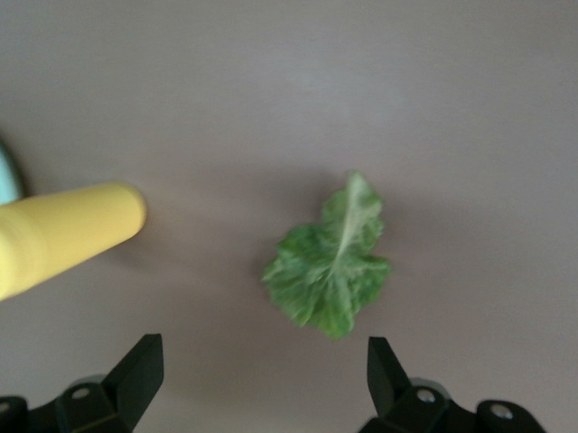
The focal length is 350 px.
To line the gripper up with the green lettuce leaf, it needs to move 4 centimetres to the right.
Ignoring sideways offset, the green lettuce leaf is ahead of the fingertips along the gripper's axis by 18 centimetres.
